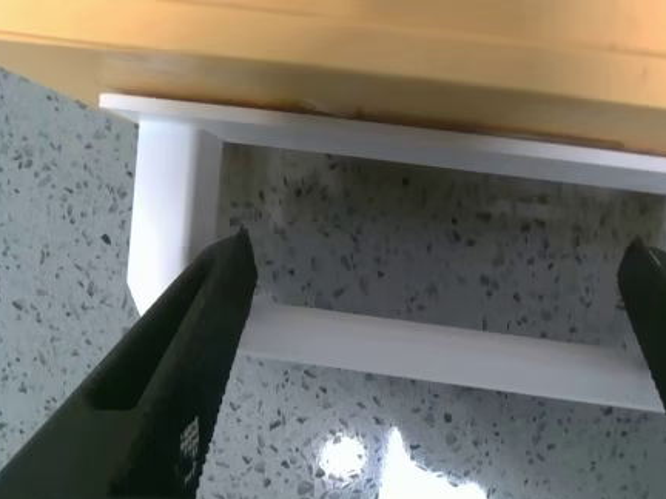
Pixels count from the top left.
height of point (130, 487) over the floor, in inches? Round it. 4 in
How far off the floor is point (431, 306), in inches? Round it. 0 in
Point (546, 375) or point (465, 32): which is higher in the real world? point (465, 32)
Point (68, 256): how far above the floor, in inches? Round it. 0 in
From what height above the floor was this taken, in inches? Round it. 6 in
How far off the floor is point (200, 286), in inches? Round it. 2 in
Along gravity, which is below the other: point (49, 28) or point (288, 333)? point (288, 333)
